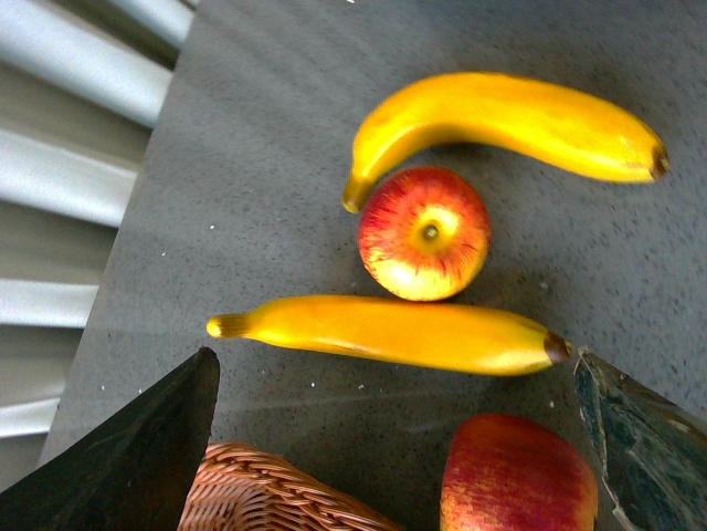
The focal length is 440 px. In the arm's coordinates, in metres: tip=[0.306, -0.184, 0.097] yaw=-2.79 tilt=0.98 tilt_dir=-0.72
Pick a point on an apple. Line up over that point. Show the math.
Apple: at (519, 476)
Going straight down, the gripper lands at: (548, 389)
Gap right in the picture ≈ -0.002 m
Gap up in the picture ≈ -0.037 m
Picture right, in the arm's axes = (cos(yaw), sin(yaw)) = (cos(-2.79), sin(-2.79)) = (-0.939, -0.344)
Picture up, in the arm's axes = (-sin(yaw), cos(yaw)) = (0.344, -0.939)
Move = gap right * picture right + gap up * picture up = -0.002 * (-0.939, -0.344) + (-0.037) * (0.344, -0.939) = (-0.011, 0.035) m
New position = tip + move = (0.306, -0.184) + (-0.011, 0.035) = (0.295, -0.149) m
Length of the move = sqrt((-0.011)^2 + 0.035^2) = 0.037 m
Lined up before moving (within 0.02 m)? 0.037 >= 0.02, so no
